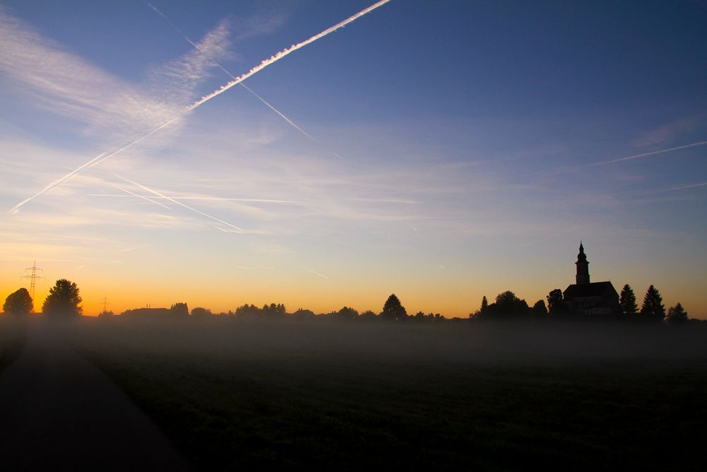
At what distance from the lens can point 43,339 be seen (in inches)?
2699

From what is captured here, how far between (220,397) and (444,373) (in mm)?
19331

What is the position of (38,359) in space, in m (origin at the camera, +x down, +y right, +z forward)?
(9.45, -24.18, 35.91)

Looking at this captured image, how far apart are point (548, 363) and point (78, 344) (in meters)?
54.7

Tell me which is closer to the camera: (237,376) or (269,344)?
(237,376)

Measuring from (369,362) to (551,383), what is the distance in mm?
19057

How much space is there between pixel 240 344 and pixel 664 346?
70.9 meters

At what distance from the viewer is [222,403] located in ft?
59.5

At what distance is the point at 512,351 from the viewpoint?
7244cm

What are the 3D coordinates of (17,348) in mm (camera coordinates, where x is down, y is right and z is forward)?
(11207, -33516, 46625)

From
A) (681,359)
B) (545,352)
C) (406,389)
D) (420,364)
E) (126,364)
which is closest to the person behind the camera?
(406,389)

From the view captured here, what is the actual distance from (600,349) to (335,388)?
2589 inches

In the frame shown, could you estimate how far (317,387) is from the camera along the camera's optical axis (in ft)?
81.9

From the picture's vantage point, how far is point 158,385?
2278cm

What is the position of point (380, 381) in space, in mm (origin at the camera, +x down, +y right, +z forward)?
(8896, 1671, 28703)

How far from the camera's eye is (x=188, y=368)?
32938 mm

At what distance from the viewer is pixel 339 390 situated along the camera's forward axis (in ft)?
78.7

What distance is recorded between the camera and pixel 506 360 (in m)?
51.9

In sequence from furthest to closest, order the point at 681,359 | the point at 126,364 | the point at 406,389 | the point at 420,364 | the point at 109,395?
1. the point at 681,359
2. the point at 420,364
3. the point at 126,364
4. the point at 406,389
5. the point at 109,395

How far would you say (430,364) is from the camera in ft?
142

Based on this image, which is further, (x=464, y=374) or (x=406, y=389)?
(x=464, y=374)

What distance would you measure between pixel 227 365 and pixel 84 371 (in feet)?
35.6

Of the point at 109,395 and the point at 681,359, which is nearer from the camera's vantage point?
the point at 109,395
